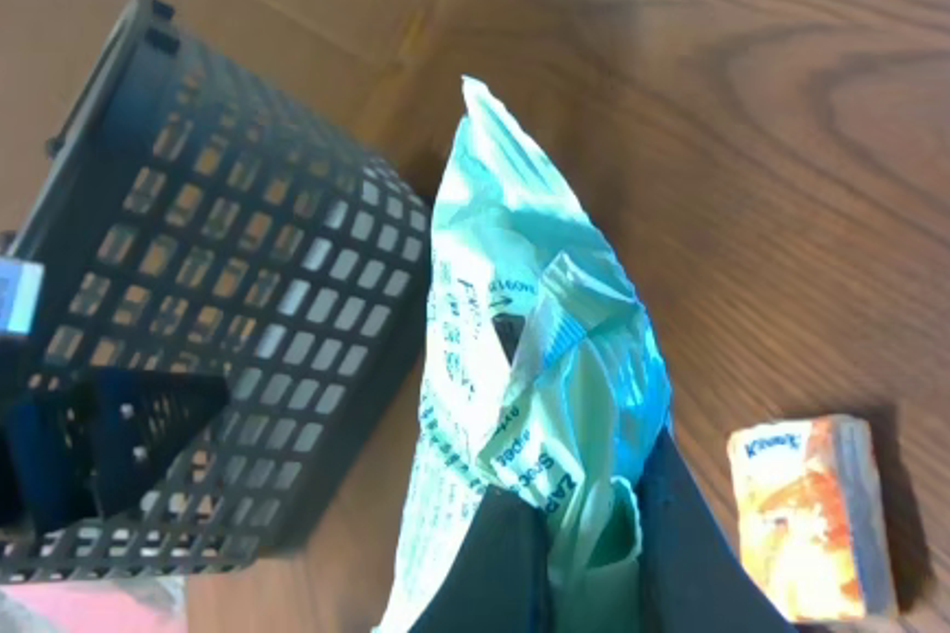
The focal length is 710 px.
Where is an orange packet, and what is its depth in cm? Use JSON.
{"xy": [815, 557], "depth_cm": 25.9}
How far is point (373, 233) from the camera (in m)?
0.509
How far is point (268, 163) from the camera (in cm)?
45.6
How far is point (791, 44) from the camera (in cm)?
40.3
